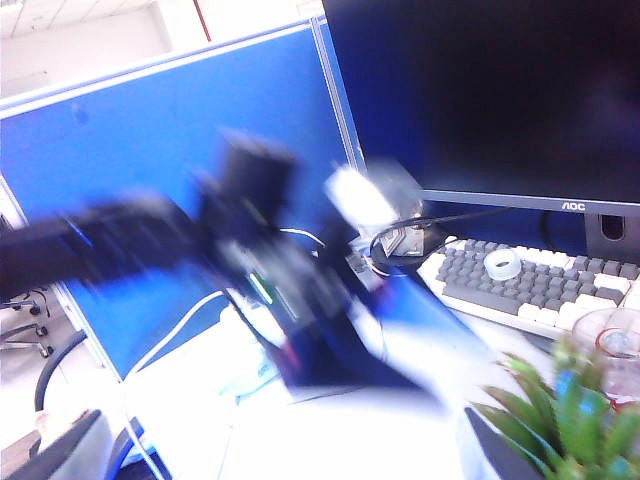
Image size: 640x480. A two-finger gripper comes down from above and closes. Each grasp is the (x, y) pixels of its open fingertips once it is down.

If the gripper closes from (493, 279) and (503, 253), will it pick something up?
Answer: Yes

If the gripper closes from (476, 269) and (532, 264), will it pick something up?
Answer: Yes

